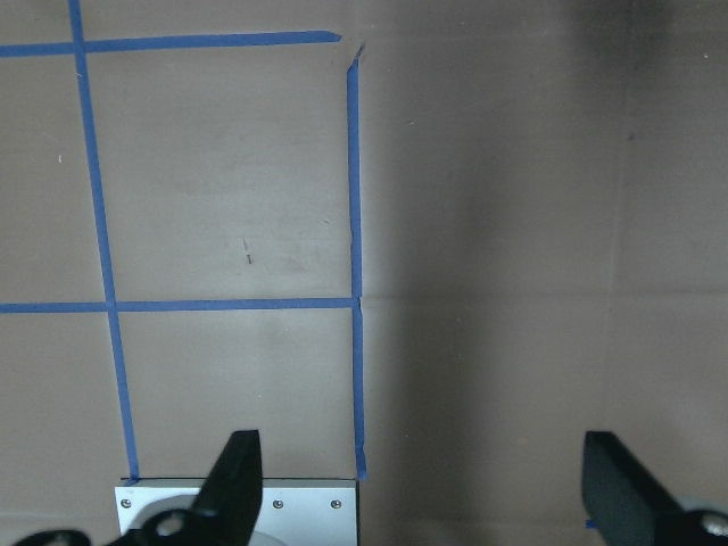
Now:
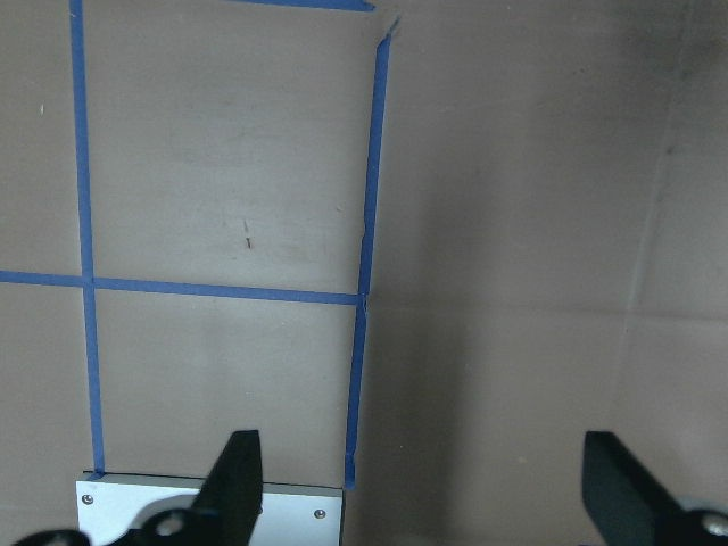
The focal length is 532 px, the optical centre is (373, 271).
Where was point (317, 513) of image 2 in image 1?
[334, 504]
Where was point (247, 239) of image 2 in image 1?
[247, 256]
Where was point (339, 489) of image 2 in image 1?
[352, 480]
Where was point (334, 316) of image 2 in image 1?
[333, 319]
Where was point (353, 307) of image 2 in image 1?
[348, 310]
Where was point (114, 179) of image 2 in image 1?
[126, 212]
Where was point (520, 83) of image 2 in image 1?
[481, 90]
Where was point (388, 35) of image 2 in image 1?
[355, 61]
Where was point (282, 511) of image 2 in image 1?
[301, 503]
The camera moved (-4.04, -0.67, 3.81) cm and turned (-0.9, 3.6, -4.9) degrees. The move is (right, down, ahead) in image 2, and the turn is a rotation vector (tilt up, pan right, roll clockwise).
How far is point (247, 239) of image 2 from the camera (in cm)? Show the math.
Same point in image 1: (247, 256)
Lens distortion: small
Without the rotation = (247, 256) rotated by (0.9, -3.6, 4.9) degrees = (213, 235)
Shift in x = 213 - 247 = -34 px
Pixels from centre = 213 - 373 = -160 px
Depth = (focal length × move right - pixels from centre × move ahead) / shift = (532 × (-4.04) - (-160) × 3.81) / (-34) = (-2149.28 - (-609.6)) / (-34) = -1539.68 / (-34) = 45.3 cm
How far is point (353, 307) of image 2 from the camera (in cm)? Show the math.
Same point in image 1: (348, 310)
Lens distortion: small
Without the rotation = (348, 310) rotated by (0.9, -3.6, 4.9) degrees = (312, 298)
Shift in x = 312 - 353 = -41 px
Pixels from centre = 312 - 373 = -61 px
Depth = (focal length × move right - pixels from centre × move ahead) / shift = (532 × (-4.04) - (-61) × 3.81) / (-41) = (-2149.28 - (-232.41)) / (-41) = -1916.87 / (-41) = 46.8 cm
